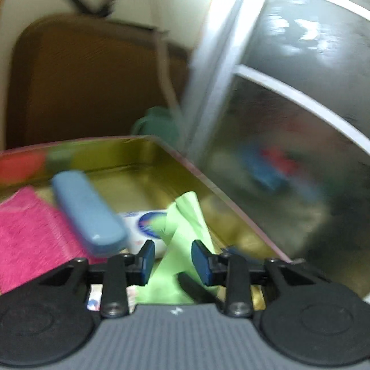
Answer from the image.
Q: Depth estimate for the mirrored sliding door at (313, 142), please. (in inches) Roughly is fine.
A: 15 in
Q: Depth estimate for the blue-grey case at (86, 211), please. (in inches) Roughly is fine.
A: 9 in
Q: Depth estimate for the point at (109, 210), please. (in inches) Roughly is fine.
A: 9 in
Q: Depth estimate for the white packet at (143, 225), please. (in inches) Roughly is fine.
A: 10 in
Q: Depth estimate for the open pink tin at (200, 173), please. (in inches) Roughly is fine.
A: 12 in
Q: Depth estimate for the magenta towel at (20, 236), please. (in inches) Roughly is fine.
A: 7 in
